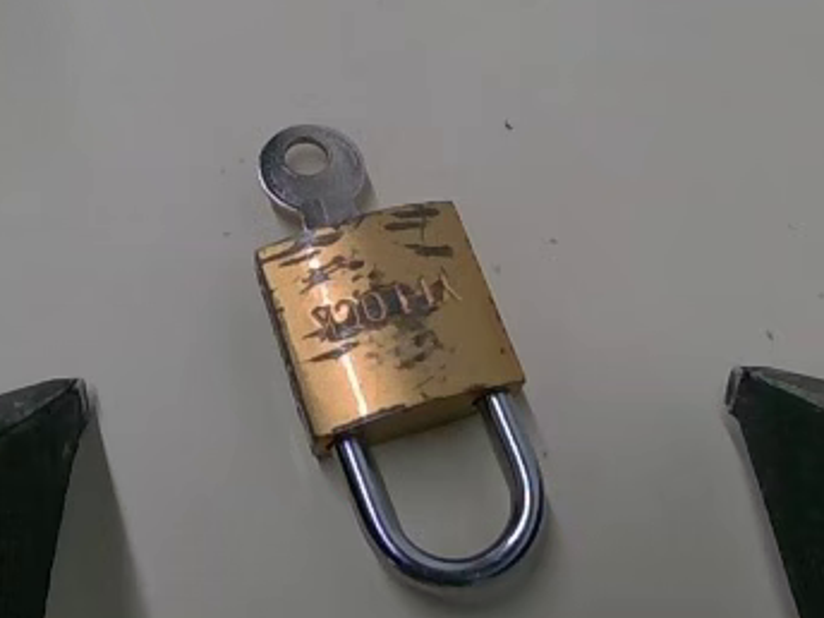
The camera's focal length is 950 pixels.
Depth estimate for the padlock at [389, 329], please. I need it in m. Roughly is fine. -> 0.10 meters.
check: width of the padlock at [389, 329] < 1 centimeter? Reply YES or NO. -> NO.
